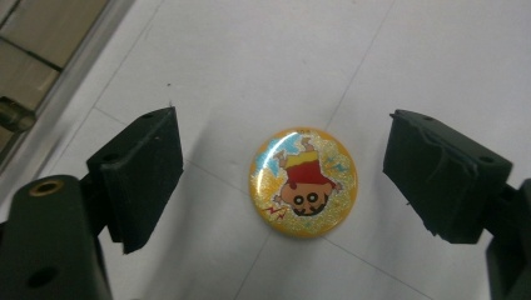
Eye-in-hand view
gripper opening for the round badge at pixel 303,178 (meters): 0.043
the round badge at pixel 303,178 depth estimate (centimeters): 10.8
